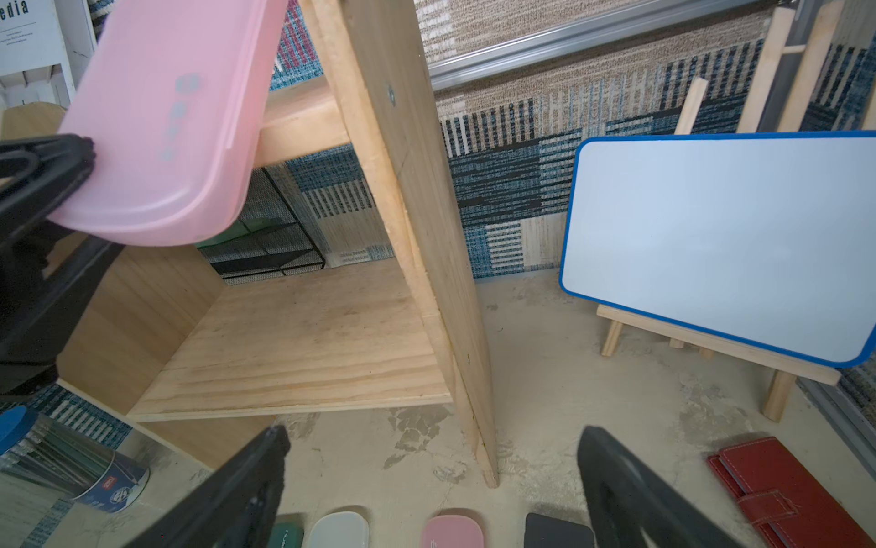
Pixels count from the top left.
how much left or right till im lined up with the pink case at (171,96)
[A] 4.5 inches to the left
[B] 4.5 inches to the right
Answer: A
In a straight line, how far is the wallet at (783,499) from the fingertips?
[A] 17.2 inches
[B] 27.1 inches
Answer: A
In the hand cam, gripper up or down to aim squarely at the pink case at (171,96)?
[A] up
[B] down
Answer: A
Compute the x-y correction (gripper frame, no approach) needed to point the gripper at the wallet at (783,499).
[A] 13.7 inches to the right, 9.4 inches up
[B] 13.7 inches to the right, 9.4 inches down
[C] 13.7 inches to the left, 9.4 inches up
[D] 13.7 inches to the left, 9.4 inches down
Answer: B
